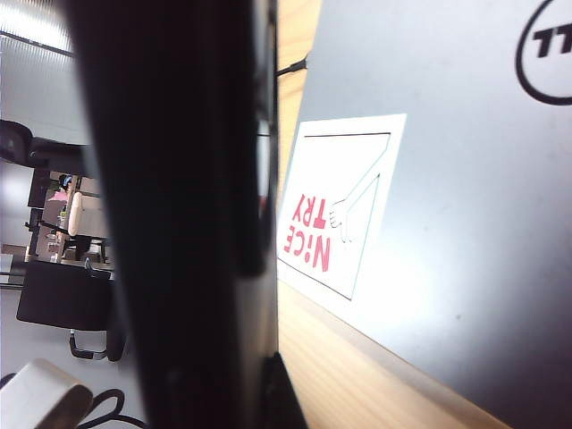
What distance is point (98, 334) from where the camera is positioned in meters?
2.727

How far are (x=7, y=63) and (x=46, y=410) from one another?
490.2cm

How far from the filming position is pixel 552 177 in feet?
0.381

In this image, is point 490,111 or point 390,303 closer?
point 490,111

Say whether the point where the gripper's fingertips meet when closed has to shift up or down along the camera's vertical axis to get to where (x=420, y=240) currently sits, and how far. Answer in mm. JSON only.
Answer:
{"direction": "up", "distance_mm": 27}

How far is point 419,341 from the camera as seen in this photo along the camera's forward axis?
148mm

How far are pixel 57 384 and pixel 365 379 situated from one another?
0.131m

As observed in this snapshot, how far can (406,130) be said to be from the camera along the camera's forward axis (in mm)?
170

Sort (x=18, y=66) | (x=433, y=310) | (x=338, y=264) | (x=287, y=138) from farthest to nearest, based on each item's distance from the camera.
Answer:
(x=18, y=66), (x=287, y=138), (x=338, y=264), (x=433, y=310)

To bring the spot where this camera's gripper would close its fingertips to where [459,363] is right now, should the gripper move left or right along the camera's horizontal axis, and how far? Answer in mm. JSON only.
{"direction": "right", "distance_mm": 64}

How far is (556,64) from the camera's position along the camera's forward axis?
12.0 centimetres

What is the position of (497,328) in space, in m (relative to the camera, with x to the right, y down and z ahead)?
(0.062, 0.035, 0.124)

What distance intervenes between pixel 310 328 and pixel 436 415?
0.096 m

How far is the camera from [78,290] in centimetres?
253.5

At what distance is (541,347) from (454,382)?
0.033 metres

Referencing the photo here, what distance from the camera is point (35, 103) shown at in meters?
4.170

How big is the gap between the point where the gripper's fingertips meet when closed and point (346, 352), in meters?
0.127

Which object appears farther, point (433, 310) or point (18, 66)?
point (18, 66)

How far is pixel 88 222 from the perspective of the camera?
437.2 centimetres

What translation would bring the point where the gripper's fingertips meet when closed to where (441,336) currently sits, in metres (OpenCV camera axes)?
(0.061, 0.005, 0.045)

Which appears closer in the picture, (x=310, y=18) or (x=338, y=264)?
(x=338, y=264)

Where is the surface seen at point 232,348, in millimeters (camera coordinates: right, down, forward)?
(-8, 18, 55)

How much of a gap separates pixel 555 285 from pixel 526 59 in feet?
0.231

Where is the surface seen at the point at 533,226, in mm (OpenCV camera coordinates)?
(70, 4, 119)

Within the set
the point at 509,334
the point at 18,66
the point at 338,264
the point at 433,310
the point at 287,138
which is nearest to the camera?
the point at 509,334

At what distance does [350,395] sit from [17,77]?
16.128 feet

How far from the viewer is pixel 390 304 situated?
163mm
